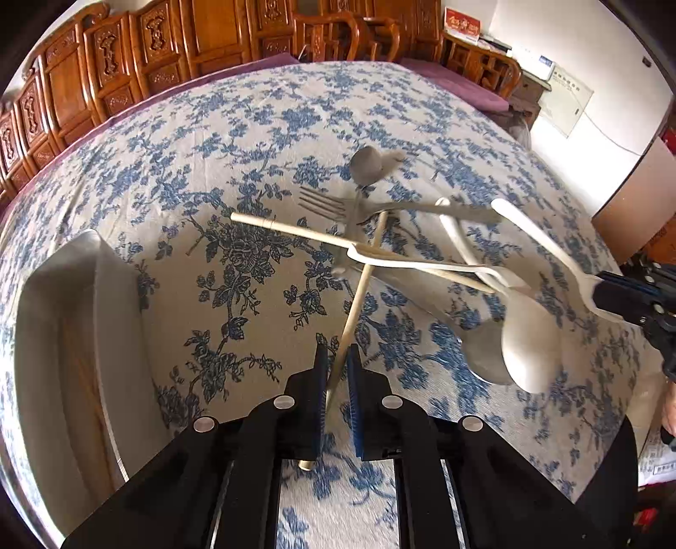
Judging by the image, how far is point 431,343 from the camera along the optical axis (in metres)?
0.156

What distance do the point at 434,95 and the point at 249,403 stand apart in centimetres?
53.9

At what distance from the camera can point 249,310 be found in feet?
0.516

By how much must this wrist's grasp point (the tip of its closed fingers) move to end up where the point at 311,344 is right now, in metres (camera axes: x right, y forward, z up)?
(-0.015, 0.020, 0.001)

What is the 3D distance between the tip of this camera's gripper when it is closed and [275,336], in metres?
0.043

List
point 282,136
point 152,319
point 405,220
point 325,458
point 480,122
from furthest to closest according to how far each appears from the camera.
point 480,122
point 282,136
point 405,220
point 152,319
point 325,458

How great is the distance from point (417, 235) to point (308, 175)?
0.360ft

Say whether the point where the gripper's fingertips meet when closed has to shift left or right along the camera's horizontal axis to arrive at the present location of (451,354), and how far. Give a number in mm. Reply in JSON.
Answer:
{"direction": "right", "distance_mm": 74}

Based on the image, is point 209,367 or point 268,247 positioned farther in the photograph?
point 268,247

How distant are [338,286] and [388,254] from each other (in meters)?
0.039

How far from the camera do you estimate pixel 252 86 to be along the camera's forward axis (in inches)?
13.05

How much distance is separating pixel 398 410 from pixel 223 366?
0.109m

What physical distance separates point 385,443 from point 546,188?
40.0 cm

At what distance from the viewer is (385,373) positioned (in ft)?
0.478

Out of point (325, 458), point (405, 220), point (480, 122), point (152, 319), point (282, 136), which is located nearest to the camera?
point (325, 458)

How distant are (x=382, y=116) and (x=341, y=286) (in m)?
0.262

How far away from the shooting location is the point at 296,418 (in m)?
0.076

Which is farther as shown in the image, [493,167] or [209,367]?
[493,167]

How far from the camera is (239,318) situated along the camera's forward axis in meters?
0.154

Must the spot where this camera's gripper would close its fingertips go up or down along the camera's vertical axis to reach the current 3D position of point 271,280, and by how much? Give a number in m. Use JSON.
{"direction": "up", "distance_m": 0.040}

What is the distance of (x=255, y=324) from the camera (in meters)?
0.154

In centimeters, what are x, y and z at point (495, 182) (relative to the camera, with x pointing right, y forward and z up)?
(18.5, 24.6, 12.3)

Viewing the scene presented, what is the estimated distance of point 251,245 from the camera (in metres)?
0.179

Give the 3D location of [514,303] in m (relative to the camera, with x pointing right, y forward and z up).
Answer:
(0.113, 0.138, -0.010)

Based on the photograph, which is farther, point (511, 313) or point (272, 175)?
point (272, 175)

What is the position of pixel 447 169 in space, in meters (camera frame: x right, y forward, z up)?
(0.119, 0.243, 0.129)

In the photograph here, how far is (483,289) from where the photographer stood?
0.570 feet
